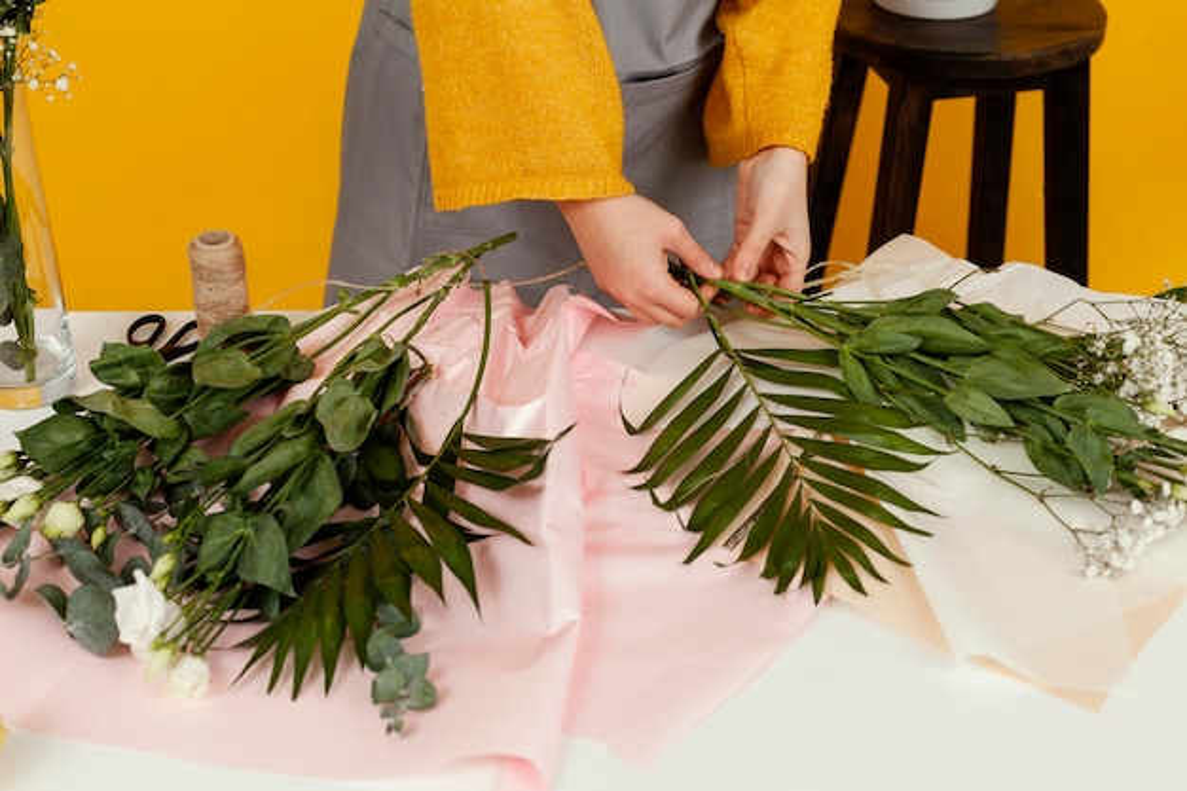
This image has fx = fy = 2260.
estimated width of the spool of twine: 0.05 m
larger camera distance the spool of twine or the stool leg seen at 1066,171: the stool leg
